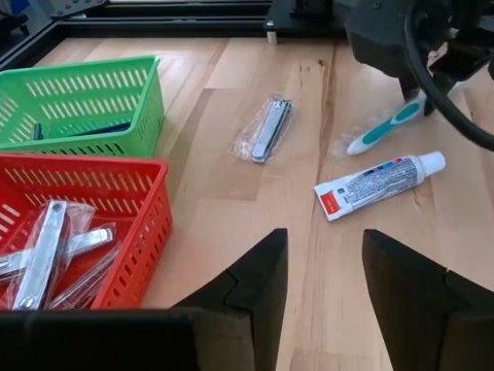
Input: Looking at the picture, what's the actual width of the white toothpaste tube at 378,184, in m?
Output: Roughly 0.027 m.
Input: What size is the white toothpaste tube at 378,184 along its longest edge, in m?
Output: It comes to about 0.107 m.
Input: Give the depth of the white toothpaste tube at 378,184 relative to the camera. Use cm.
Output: Depth: 25.7 cm.
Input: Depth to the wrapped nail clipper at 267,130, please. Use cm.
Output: 30.4 cm, roughly.
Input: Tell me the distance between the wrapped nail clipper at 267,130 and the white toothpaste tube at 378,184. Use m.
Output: Just about 0.113 m.
